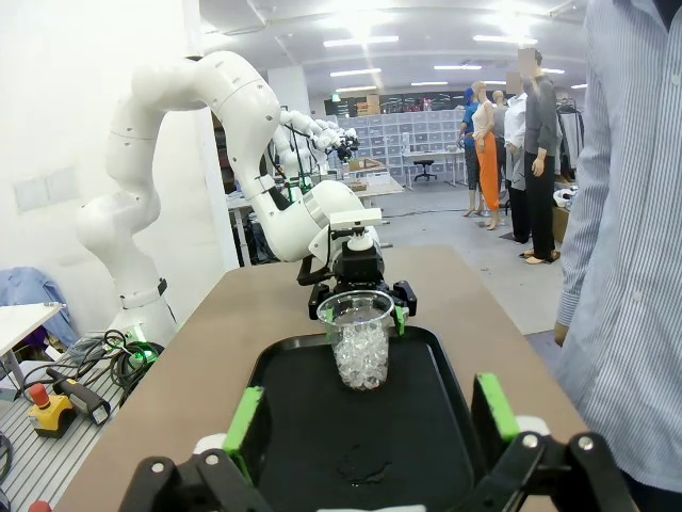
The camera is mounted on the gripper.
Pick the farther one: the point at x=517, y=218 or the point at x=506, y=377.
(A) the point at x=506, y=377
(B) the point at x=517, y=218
(B) the point at x=517, y=218
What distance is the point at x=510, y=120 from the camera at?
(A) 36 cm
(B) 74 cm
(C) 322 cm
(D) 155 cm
(C) 322 cm
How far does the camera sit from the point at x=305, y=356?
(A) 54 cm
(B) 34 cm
(A) 54 cm
